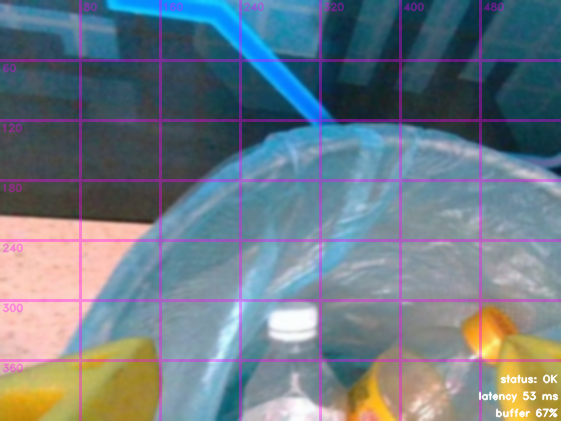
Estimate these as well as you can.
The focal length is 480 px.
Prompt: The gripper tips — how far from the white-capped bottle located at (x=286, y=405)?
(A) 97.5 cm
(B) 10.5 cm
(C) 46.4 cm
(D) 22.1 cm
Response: (D)

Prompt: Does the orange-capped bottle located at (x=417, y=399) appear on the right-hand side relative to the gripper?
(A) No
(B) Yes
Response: (B)

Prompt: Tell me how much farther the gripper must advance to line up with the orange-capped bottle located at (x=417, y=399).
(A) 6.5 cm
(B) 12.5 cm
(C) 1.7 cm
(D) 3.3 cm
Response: (B)

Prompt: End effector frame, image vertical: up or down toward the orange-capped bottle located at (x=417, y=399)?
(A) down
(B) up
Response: (A)

